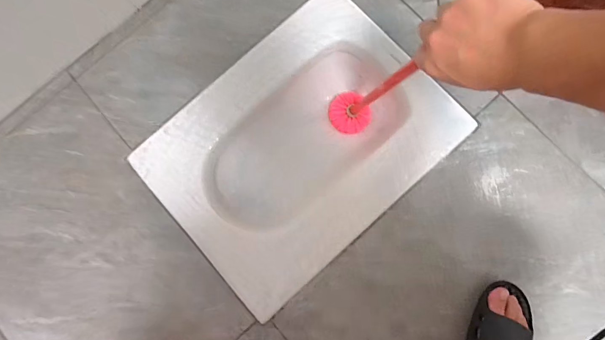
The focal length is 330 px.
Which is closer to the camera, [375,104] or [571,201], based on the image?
[571,201]

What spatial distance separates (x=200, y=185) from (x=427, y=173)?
424 mm

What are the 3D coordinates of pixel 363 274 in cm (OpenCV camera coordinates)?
(10.9, 18.4, 58.2)

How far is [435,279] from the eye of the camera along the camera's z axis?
57.1 cm

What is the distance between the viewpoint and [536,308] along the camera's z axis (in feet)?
1.783

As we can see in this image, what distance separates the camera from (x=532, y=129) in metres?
0.581

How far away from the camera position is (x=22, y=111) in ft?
2.249

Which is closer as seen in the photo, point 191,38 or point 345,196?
point 345,196

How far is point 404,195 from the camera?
59.7 centimetres

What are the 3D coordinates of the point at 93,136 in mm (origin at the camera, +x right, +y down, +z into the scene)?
(-404, -66, 670)

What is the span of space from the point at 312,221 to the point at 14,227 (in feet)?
1.839

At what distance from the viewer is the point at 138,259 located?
62.6 centimetres

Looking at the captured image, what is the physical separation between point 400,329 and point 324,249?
185mm

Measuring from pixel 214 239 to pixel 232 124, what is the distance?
0.731 feet

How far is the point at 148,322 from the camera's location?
0.598 metres

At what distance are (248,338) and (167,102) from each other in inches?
18.74

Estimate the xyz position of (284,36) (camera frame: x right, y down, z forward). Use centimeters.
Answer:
(-3.5, -26.5, 65.3)

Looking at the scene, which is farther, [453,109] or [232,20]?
[232,20]

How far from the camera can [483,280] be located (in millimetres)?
567

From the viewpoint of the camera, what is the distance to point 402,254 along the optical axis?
22.93 inches

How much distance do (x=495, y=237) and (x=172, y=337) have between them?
0.597 meters
